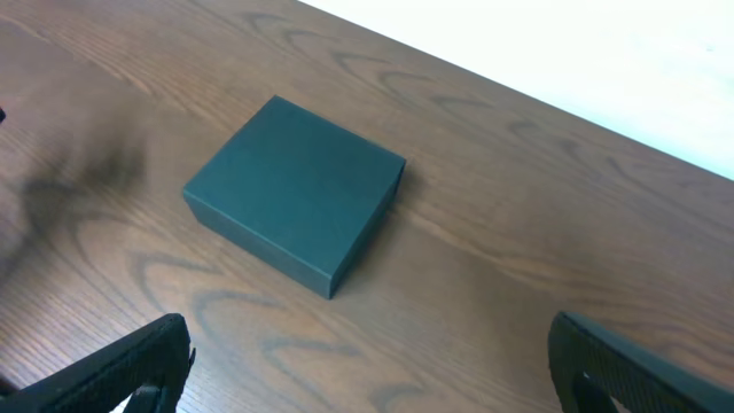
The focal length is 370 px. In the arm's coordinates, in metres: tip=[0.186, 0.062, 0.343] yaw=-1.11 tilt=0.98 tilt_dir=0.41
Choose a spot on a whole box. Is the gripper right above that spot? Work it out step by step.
Whole box: at (296, 196)
Spot straight below the gripper: (339, 409)
Offset right in the picture ~ -0.060 m
Offset up in the picture ~ 0.210 m
Picture right, in the arm's axes = (cos(yaw), sin(yaw)) = (cos(-1.11), sin(-1.11)) = (0.445, -0.896)
Picture up, in the arm's axes = (-sin(yaw), cos(yaw)) = (0.896, 0.445)
Move = offset right * picture right + offset up * picture up = -0.060 * (0.445, -0.896) + 0.210 * (0.896, 0.445) = (0.161, 0.147) m
Goal = tip + move = (0.186, 0.062) + (0.161, 0.147) = (0.347, 0.209) m
Length of the move = sqrt(0.161**2 + 0.147**2) = 0.218 m
Lined up (within 0.02 m)? 0.218 >= 0.02, so no
